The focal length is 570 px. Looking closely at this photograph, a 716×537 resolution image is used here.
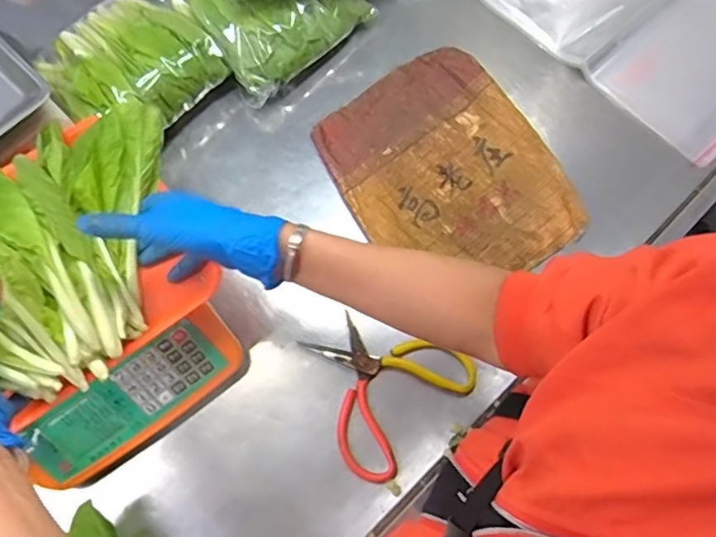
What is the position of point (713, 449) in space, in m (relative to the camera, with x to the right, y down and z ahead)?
(0.140, 0.071, 0.225)

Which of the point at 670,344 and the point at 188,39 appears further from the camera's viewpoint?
the point at 188,39

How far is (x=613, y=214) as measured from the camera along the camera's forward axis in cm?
64.9

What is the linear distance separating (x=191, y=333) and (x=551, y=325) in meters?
0.355

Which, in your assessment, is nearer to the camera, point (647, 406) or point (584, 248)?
point (647, 406)

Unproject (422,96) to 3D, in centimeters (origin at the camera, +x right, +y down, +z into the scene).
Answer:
(8.1, -21.4, 70.8)

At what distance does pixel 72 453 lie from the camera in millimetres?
548

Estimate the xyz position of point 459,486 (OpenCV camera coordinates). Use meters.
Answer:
(0.083, 0.178, 0.467)

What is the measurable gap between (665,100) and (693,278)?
0.528 m

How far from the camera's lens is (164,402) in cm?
57.4

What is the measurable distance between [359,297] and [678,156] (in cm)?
47.4

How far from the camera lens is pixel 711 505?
22.0 centimetres

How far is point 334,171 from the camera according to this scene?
26.75 inches

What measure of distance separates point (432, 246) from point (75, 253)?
365 mm

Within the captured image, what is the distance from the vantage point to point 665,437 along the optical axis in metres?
0.243

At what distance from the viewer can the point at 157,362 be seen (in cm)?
56.1

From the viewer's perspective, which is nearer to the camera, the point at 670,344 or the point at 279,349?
the point at 670,344

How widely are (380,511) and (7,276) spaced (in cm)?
39.9

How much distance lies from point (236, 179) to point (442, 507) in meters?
0.424

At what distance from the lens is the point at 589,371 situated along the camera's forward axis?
30.7 cm

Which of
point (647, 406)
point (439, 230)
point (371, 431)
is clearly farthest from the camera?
point (439, 230)

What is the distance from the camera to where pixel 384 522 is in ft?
1.864

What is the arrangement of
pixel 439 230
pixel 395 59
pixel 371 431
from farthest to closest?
pixel 395 59 → pixel 439 230 → pixel 371 431
